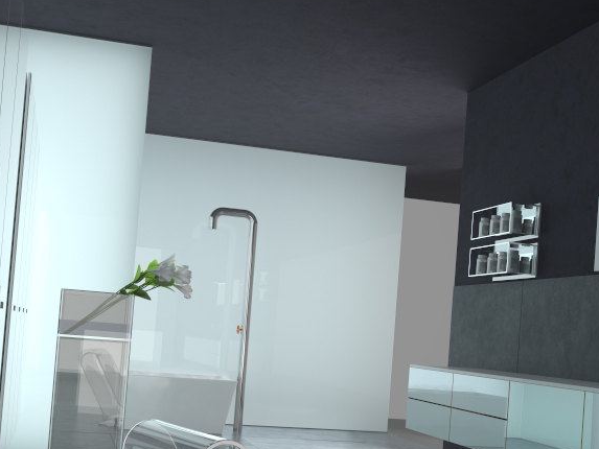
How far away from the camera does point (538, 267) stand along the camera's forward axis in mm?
7533

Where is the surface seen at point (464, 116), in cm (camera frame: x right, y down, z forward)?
(180, -117, 1026)

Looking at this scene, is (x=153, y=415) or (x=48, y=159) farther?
(x=153, y=415)

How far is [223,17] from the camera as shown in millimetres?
7691

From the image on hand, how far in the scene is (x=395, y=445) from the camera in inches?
443

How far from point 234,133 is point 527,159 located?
16.2ft

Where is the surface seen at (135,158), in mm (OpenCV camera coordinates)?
(-1481, -593, 8460)

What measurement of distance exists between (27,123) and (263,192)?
299 inches

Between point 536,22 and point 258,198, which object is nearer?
point 536,22

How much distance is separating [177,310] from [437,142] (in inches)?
158

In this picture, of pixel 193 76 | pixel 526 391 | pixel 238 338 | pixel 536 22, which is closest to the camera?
pixel 526 391

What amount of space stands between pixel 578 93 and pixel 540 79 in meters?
0.67

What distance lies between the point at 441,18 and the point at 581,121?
52.7 inches

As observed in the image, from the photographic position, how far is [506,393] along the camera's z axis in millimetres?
6240

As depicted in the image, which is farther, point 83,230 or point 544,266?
point 83,230

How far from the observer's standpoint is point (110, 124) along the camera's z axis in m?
8.43

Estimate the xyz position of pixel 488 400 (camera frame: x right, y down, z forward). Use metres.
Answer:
(1.34, 1.25, 6.48)

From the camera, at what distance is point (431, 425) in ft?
24.3

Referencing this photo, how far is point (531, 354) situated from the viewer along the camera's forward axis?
7.43m

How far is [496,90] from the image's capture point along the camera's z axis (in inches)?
344

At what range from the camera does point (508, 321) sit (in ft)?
25.9

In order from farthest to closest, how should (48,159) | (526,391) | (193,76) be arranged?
1. (193,76)
2. (48,159)
3. (526,391)

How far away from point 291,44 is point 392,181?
204 inches
